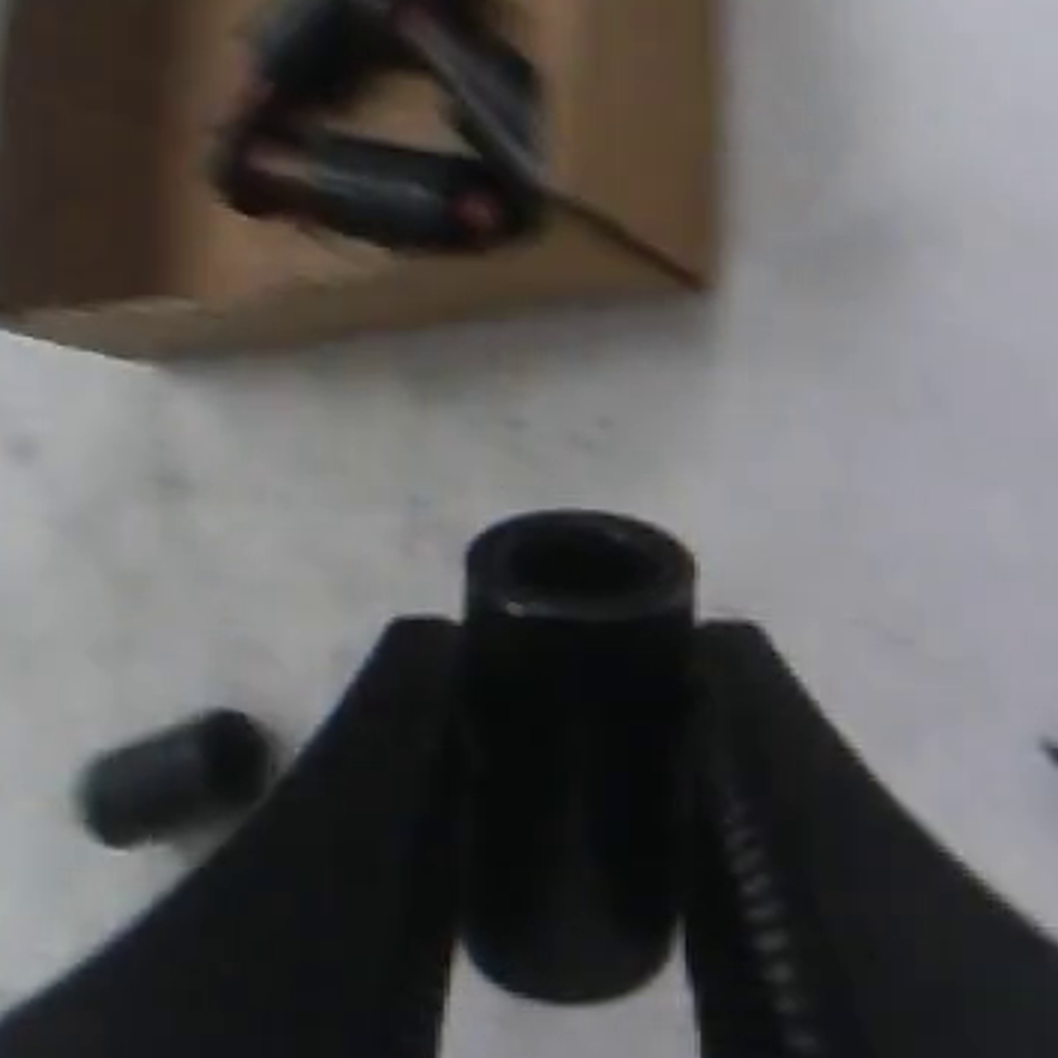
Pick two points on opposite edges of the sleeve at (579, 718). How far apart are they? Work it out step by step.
Real size ≈ 3.6 cm
Edge pixels: (579, 511), (579, 1002)
Apparent size = 1002 − 511 = 491 px
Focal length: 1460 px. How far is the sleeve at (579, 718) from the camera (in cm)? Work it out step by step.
Distance = focal length × real size / apparent size = 1460 × 3.6 / 491 = 10.7 cm
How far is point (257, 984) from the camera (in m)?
0.07
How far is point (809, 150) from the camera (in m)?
0.22
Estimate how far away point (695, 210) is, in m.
0.23
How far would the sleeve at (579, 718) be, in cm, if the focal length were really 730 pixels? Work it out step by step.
Distance = focal length × real size / apparent size = 730 × 3.6 / 491 = 5.4 cm
